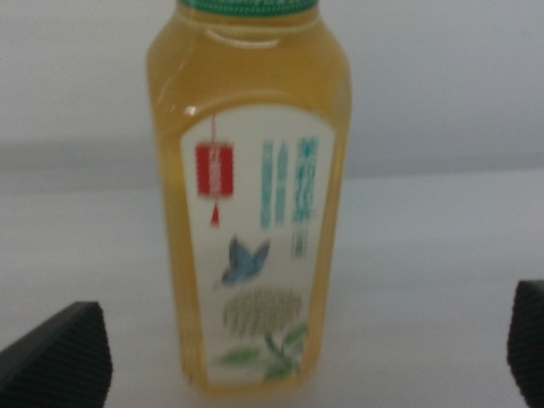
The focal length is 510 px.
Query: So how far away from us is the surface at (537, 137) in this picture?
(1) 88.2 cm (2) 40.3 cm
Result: (2) 40.3 cm
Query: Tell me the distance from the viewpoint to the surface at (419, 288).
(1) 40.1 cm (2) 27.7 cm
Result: (2) 27.7 cm
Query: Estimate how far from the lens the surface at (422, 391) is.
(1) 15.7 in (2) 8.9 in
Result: (2) 8.9 in
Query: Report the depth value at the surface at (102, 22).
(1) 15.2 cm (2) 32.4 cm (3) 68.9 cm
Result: (2) 32.4 cm
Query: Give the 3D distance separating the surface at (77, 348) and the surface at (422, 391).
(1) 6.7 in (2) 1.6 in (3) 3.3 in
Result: (1) 6.7 in
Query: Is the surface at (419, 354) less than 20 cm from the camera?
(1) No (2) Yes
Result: (1) No
